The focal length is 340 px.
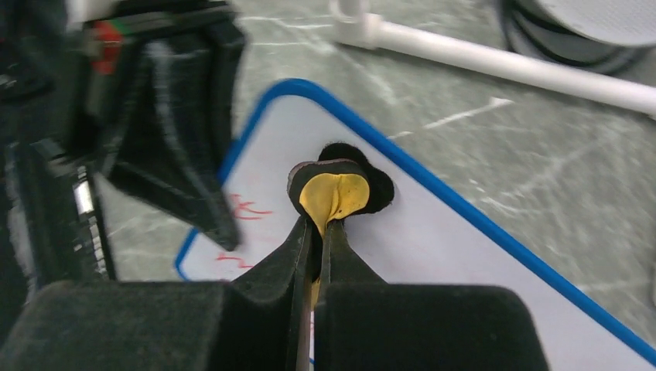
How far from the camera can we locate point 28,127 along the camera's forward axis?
0.34 meters

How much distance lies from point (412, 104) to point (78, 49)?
0.955 ft

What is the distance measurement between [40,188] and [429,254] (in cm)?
37.5

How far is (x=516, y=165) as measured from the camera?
345 mm

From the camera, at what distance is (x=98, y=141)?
0.545 feet

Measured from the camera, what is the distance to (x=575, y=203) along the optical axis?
341 millimetres

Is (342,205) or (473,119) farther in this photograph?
(473,119)

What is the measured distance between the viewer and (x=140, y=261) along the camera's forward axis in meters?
0.32

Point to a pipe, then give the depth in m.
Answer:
(495, 66), 0.340 m

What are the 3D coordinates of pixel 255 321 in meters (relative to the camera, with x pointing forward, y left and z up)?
(0.044, 0.010, -0.018)

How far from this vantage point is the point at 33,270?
12.36 inches

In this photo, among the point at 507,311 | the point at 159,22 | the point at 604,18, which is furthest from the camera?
the point at 604,18

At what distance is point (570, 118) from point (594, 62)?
64 millimetres

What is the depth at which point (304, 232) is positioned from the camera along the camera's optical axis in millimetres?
119

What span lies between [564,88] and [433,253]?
0.933 ft

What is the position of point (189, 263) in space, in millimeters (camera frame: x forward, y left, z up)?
(239, 103, -57)

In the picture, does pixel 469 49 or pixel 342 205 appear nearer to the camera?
pixel 342 205

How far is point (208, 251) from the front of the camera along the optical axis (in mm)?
224
